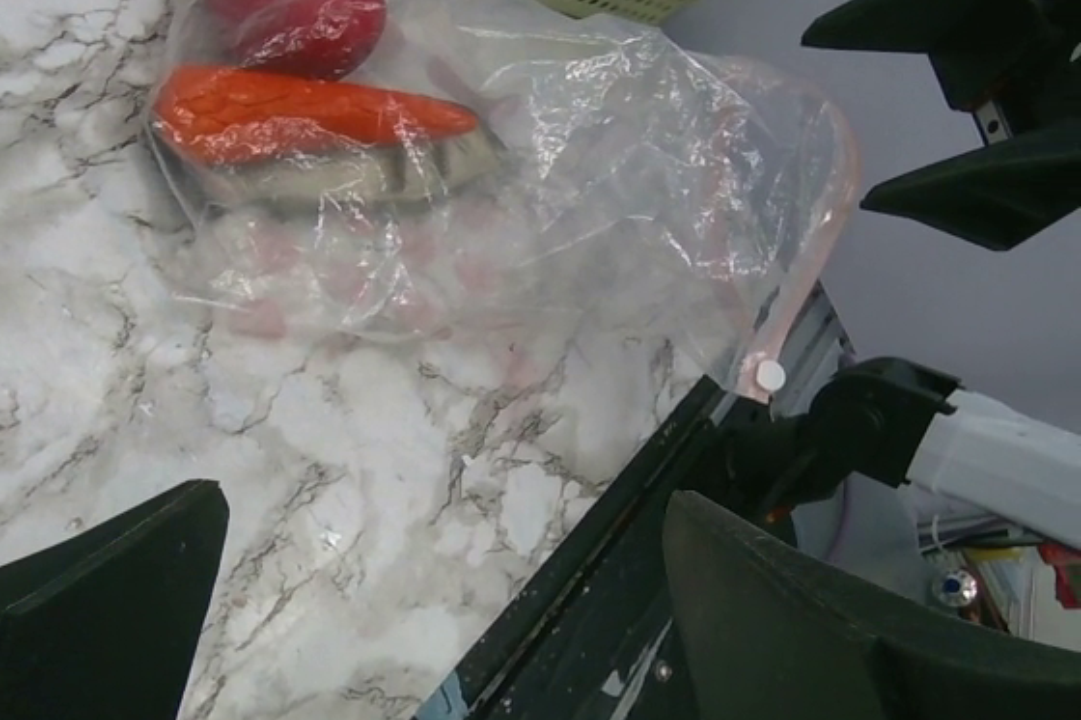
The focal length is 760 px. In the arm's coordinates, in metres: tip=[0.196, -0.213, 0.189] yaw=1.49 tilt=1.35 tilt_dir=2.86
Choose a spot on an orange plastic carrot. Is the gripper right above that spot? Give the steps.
Orange plastic carrot: pixel (221, 114)
Spot straight below the gripper: (140, 612)
Offset right in the picture ≈ -0.014 m (measured parallel to the ground, though from here the point appears right of the landing spot)
Offset up in the picture ≈ 0.193 m
Picture right, in the arm's axes = (cos(yaw), sin(yaw)) = (cos(1.49), sin(1.49)) = (0.081, 0.997)
Picture up, in the arm's axes = (-sin(yaw), cos(yaw)) = (-0.997, 0.081)
Move = offset right · picture right + offset up · picture up = -0.014 · (0.081, 0.997) + 0.193 · (-0.997, 0.081) = (-0.194, 0.002) m
Goal = tip + move = (0.196, -0.213) + (-0.194, 0.002) = (0.002, -0.211) m
Distance to move = √((-0.194)² + 0.002²) = 0.194 m
Lined up (within 0.02 m)? 0.194 ≥ 0.02, so no
